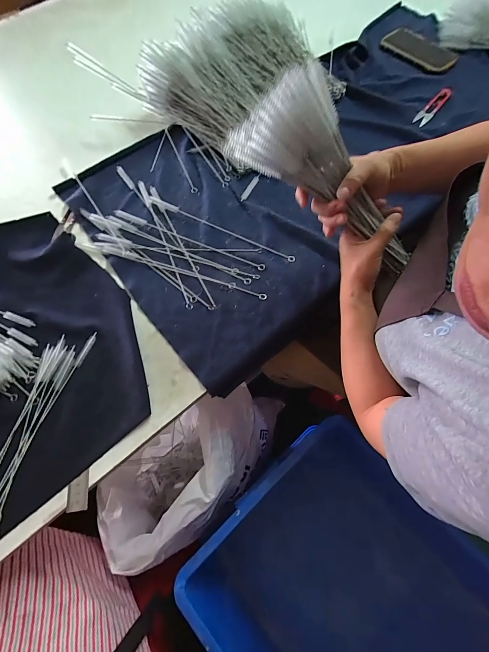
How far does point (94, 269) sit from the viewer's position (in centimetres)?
51.4

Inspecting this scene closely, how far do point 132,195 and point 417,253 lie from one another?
1.609 feet

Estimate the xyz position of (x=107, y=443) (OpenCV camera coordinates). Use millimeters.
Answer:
(-185, 159, 409)

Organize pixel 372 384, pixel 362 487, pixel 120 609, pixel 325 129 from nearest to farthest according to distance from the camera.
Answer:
pixel 325 129 → pixel 372 384 → pixel 120 609 → pixel 362 487

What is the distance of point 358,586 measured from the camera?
26.26 inches

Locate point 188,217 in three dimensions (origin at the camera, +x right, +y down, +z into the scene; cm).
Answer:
(-10.1, -19.4, 54.5)

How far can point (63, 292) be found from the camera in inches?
19.62

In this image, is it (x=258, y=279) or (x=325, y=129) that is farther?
(x=258, y=279)

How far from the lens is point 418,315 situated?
0.307 meters

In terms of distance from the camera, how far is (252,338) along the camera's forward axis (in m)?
0.458

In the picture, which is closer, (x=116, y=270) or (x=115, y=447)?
(x=115, y=447)

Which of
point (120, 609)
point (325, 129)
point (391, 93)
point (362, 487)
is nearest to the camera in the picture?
point (325, 129)

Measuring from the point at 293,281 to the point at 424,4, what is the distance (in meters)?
0.782

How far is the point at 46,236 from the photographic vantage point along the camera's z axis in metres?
0.533

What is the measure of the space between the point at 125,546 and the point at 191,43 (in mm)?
943

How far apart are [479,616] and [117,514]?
0.769m

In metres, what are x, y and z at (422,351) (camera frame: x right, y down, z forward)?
(0.160, 0.023, 0.272)

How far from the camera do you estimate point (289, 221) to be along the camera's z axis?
20.55 inches

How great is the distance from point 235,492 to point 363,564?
333 mm

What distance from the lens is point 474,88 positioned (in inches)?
23.37

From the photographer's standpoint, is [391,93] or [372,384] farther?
[391,93]

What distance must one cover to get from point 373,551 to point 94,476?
661 mm

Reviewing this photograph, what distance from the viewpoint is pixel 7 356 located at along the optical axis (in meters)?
0.434
